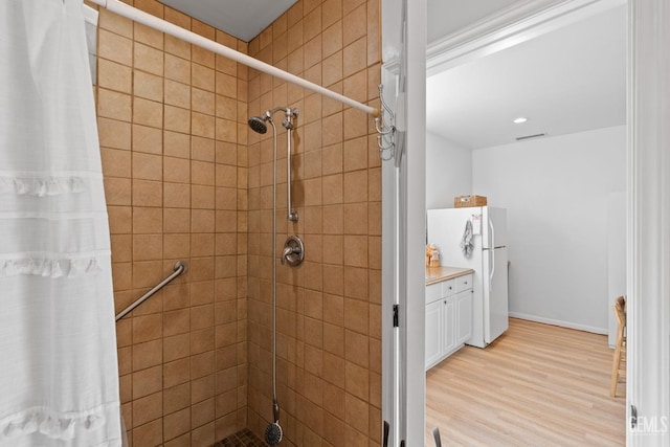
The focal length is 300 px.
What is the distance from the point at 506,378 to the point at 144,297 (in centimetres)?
293

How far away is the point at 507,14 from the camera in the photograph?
48.7 inches

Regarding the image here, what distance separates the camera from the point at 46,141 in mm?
466

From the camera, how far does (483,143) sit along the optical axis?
462 centimetres

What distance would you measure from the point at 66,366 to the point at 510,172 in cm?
527

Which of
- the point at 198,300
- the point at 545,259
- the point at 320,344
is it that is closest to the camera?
the point at 320,344

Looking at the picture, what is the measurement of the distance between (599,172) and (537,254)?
1.32 meters

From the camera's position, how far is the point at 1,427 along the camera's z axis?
0.40 metres

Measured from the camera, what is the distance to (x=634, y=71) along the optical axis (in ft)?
2.78

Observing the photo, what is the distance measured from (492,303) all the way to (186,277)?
327 centimetres

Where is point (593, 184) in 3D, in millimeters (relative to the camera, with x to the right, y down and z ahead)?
(3422, -514, 3922)

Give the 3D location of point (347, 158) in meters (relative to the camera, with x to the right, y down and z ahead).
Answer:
(0.05, -0.28, 1.26)

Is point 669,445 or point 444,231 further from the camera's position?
point 444,231

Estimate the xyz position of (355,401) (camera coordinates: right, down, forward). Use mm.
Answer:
(84, 732, 1216)

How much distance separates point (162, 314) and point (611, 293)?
14.7 ft

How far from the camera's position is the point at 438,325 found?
9.18 feet

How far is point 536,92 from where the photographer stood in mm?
2787

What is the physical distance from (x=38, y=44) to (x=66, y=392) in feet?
1.78

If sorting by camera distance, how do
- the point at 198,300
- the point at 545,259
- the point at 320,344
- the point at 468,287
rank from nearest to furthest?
the point at 320,344, the point at 198,300, the point at 468,287, the point at 545,259

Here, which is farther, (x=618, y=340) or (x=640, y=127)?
(x=618, y=340)

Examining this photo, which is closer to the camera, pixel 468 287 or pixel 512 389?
pixel 512 389

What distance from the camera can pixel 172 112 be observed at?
154cm

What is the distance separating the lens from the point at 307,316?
1.44 meters
